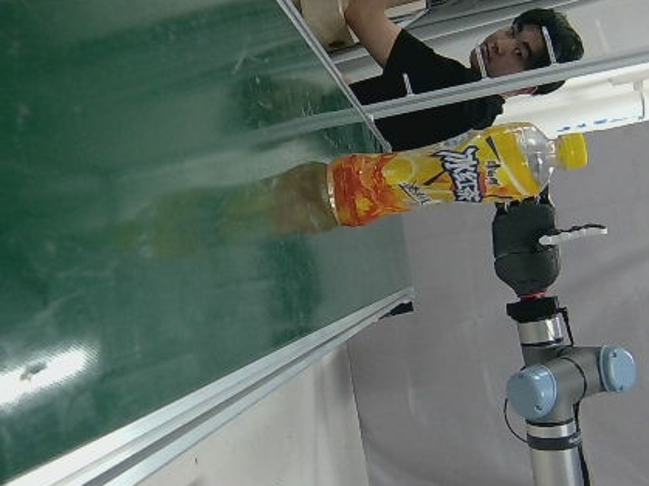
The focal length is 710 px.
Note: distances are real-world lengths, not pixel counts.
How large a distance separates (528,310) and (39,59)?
1.137 meters

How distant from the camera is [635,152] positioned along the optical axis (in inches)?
60.65

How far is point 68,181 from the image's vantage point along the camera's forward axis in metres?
0.210

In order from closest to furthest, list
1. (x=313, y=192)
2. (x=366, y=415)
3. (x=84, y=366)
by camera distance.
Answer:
(x=84, y=366)
(x=313, y=192)
(x=366, y=415)

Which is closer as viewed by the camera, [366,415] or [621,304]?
[621,304]

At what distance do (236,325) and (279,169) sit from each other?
0.555ft

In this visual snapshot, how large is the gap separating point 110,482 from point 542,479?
105.6 centimetres

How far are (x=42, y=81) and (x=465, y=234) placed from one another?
4.854 ft

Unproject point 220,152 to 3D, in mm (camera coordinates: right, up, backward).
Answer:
(-53, 46, -361)

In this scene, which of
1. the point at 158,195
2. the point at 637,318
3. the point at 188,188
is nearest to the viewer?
the point at 158,195

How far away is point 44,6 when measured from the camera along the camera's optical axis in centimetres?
21.3

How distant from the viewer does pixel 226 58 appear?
1.321 feet

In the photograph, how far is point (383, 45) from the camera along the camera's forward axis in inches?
76.09

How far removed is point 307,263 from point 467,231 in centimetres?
115.2

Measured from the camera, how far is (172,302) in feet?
0.891

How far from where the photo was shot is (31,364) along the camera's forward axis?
17.9cm

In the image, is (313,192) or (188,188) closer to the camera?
(188,188)

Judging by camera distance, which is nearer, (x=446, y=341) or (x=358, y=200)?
(x=358, y=200)

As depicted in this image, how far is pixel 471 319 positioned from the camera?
1.620m

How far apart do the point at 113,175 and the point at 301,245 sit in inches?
10.95

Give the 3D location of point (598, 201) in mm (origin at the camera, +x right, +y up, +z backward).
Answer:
(583, 87, -1558)

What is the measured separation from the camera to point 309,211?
0.564 meters

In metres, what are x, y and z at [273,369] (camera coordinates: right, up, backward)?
(-0.028, -0.070, -0.394)
